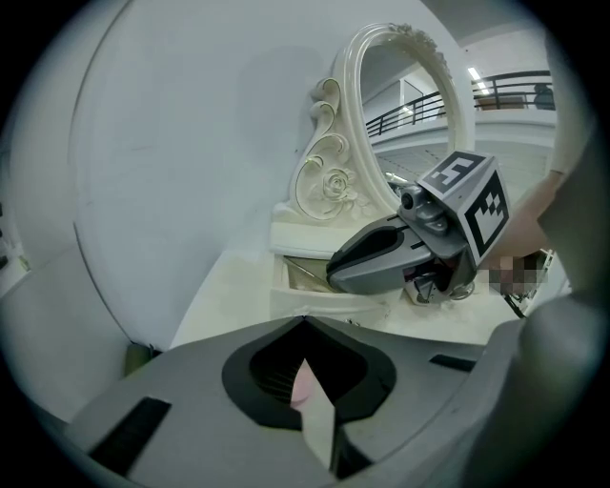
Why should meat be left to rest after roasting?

Resting lets the juices settle back into the meat, so it stays moist when cut.

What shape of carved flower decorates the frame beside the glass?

Rose

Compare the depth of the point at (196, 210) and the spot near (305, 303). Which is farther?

point at (196, 210)

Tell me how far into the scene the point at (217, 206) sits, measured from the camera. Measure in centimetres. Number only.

29.3

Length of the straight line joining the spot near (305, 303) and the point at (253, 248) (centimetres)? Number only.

25.0

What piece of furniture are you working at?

A cream vanity table

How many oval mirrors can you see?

There is one oval mirror.

